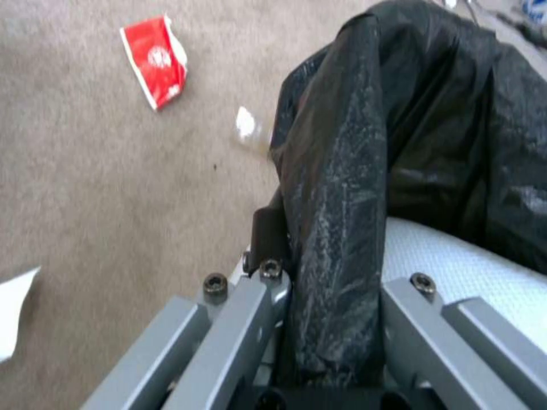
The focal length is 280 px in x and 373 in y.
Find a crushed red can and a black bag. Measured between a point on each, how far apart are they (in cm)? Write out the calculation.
Crushed red can: at (156, 54), depth ≈ 54.1 cm
Black bag: at (413, 120), depth ≈ 17.3 cm
Difference in the image plane ≈ 36.5 cm
Depth difference = 54.1 - 17.3 = 36.8 cm
Total distance = √(difference in the image plane² + depth difference²) = √(36.5² + 36.8²) = 51.8 cm
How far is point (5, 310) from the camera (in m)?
0.310
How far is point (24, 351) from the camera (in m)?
0.332
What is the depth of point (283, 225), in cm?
12.4
